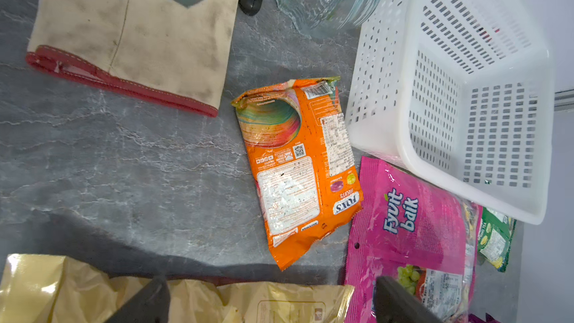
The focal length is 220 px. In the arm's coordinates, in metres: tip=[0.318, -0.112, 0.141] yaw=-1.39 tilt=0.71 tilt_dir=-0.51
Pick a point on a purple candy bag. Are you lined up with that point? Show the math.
Purple candy bag: at (413, 228)
Where the gripper would land if it went straight down: (202, 227)
Gap right in the image ≈ 0.269 m
Gap up in the image ≈ -0.023 m
Image right, in the arm's axes = (cos(yaw), sin(yaw)) = (cos(-1.39), sin(-1.39)) = (0.180, -0.984)
Image up, in the arm's axes = (-sin(yaw), cos(yaw)) = (0.984, 0.180)
Move = gap right × image right + gap up × image up = 0.269 × (0.180, -0.984) + (-0.023) × (0.984, 0.180) = (0.026, -0.269) m
Goal = tip + move = (0.318, -0.112) + (0.026, -0.269) = (0.344, -0.381) m
Length of the move = √(0.026² + (-0.269)²) = 0.270 m
Lined up (within 0.02 m)? 0.270 ≥ 0.02, so no
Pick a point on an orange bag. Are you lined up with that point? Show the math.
Orange bag: at (289, 115)
Where the gripper would land if it went straight down: (202, 227)
Gap right in the image ≈ 0.075 m
Gap up in the image ≈ 0.098 m
Image right, in the arm's axes = (cos(yaw), sin(yaw)) = (cos(-1.39), sin(-1.39)) = (0.180, -0.984)
Image up, in the arm's axes = (-sin(yaw), cos(yaw)) = (0.984, 0.180)
Move = gap right × image right + gap up × image up = 0.075 × (0.180, -0.984) + 0.098 × (0.984, 0.180) = (0.110, -0.056) m
Goal = tip + move = (0.318, -0.112) + (0.110, -0.056) = (0.428, -0.168) m
Length of the move = √(0.110² + (-0.056)²) = 0.123 m
Lined up (within 0.02 m)? 0.123 ≥ 0.02, so no
